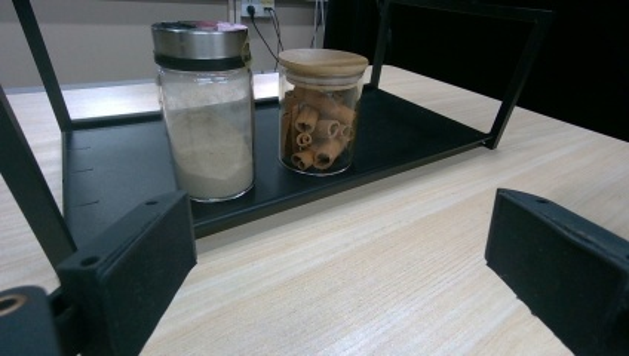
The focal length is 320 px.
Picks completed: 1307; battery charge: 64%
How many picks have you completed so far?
1307 picks
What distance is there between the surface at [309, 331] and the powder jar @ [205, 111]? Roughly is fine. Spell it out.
sixteen centimetres
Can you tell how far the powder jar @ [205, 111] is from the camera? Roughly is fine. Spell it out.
twenty-three centimetres
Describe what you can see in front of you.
Two glass jars, one holding a pale powder and the other rolled brown sticks that look like cinnamon, stand on a black shelf on a light wood-grain table, with dark gripper fingers at the sides.
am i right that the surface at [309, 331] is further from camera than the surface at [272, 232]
no
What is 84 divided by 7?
12
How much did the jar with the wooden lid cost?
Can't tell from the photo.
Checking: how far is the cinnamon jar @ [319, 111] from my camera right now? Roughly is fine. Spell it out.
thirty centimetres
